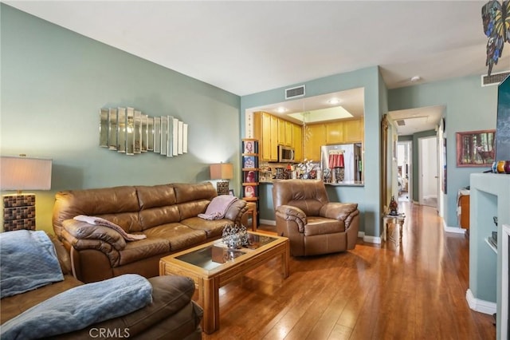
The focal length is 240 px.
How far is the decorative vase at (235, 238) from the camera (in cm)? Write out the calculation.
Edges: (221, 237), (248, 237)
True size ≈ 27.9 cm
Size in the image = 248 − 221 = 27 px
Depth = focal length × true size ÷ size in the image = 240 × 27.9 ÷ 27 = 248.0 cm
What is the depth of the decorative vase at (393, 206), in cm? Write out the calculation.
Edges: (393, 196), (393, 215)
True size ≈ 31.1 cm
Size in the image = 215 − 196 = 19 px
Depth = focal length × true size ÷ size in the image = 240 × 31.1 ÷ 19 = 392.8 cm
